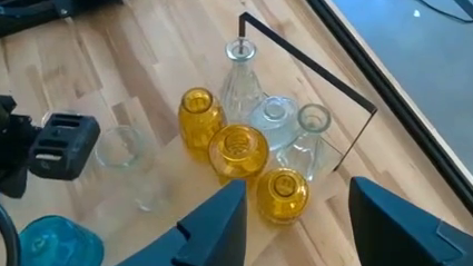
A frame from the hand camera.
the blue vase at (61, 246) left/right of gripper: left
claw tip to the yellow vase at (203, 119) distance (metres): 0.329
the amber vase at (239, 153) lateral offset from jaws (metres; use signs: + is right): -0.040
Up or down in image to aim the fingers at the blue vase at (61, 246): down
the blue vase at (61, 246) along-axis distance ahead of gripper (metres): 0.203
the amber vase at (239, 153) offset from fingertips along pointing direction (metres): 0.282
